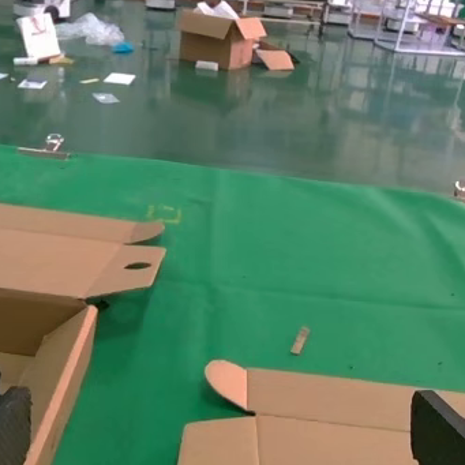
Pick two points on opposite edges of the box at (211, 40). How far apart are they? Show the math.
Physical size ~ 55.0 cm
Edges: (180, 37), (252, 45)
Apparent size = sqrt((252 - 180)**2 + (45 - 37)**2) = 72 px
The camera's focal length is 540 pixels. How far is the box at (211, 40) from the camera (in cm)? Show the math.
Distance = focal length * physical size / apparent size = 540 * 55.0 / 72 = 412.5 cm
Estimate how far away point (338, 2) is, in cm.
521.0
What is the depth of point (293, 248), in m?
0.574
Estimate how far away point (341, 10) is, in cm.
525.9
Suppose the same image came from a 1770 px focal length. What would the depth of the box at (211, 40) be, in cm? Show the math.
Distance = focal length * physical size / apparent size = 1770 * 55.0 / 72 = 1352.1 cm
